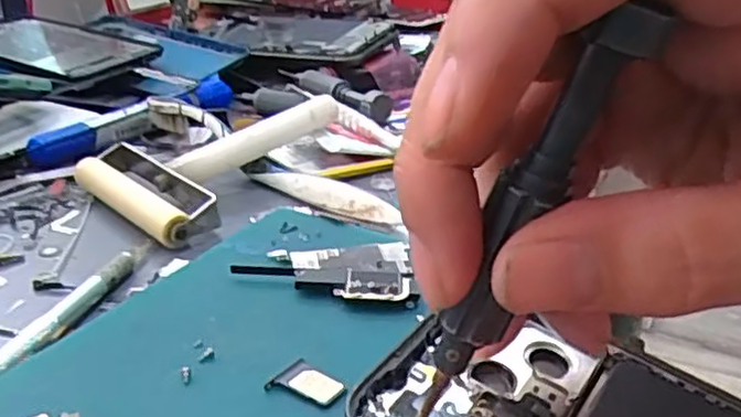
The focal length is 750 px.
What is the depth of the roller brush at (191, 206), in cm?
36.0
